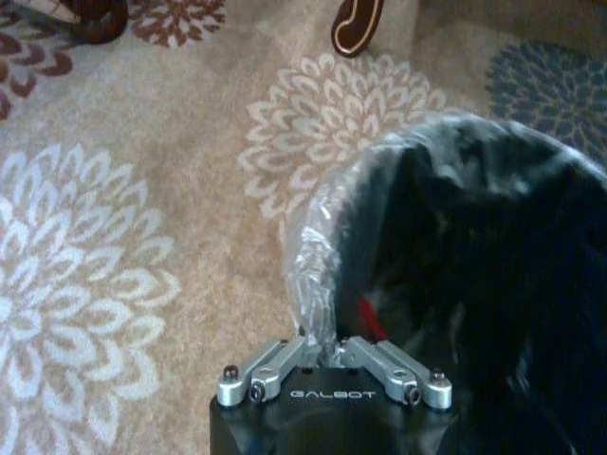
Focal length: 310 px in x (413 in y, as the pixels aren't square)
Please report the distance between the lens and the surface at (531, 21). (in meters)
Maybe 0.751 m.
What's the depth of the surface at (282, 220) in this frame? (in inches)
18.8 in from the camera.
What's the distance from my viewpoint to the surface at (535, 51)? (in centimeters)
It's 70.2 cm away.
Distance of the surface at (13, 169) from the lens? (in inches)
The surface at (13, 169) sits about 18.8 in away.
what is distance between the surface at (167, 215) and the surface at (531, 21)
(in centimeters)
Just about 89.7 cm.
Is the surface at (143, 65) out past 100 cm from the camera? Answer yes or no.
no
